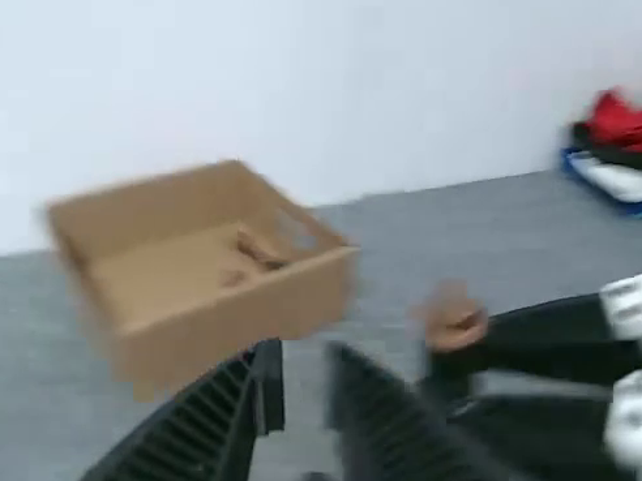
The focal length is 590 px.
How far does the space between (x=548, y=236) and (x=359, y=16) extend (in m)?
0.293

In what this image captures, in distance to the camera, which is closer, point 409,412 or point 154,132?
point 409,412

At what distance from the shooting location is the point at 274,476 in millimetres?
355

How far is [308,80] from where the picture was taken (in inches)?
22.36

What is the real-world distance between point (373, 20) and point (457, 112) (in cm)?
15.3

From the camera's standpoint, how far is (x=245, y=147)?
577 mm

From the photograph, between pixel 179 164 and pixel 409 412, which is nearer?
pixel 409 412

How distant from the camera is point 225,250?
0.553 meters

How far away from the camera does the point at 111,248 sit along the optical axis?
1.743ft

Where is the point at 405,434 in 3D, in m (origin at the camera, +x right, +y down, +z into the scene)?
(0.013, 0.031, 0.092)

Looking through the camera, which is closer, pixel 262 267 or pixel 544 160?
pixel 262 267

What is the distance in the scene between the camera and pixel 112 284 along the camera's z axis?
0.500 metres

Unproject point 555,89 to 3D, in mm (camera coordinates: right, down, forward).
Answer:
(274, -177, 699)

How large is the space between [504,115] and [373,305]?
320mm

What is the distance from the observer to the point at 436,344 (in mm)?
185

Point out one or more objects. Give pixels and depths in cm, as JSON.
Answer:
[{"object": "box", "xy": [236, 303], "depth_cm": 40.2}]

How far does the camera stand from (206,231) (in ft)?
1.900

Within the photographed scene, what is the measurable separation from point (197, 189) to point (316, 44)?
175 millimetres
